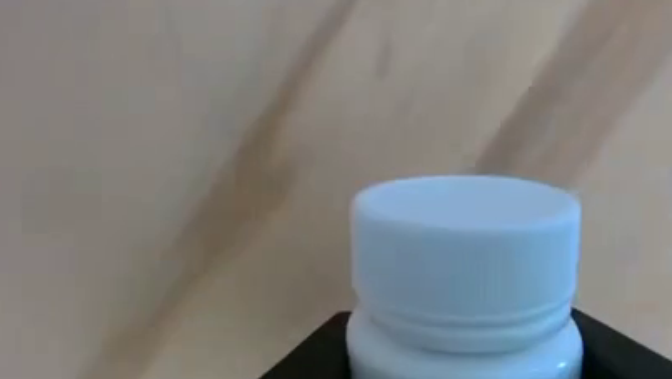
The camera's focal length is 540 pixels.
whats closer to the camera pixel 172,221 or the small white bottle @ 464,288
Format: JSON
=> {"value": "small white bottle @ 464,288"}
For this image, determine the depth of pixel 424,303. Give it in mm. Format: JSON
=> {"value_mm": 72}
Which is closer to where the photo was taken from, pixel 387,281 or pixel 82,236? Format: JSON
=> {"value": "pixel 387,281"}
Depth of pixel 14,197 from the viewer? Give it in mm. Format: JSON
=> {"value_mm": 122}
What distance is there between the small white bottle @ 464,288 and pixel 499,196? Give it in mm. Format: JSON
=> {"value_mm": 22}
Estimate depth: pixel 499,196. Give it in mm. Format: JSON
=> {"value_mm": 86}
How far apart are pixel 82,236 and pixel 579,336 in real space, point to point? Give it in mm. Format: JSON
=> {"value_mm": 104}
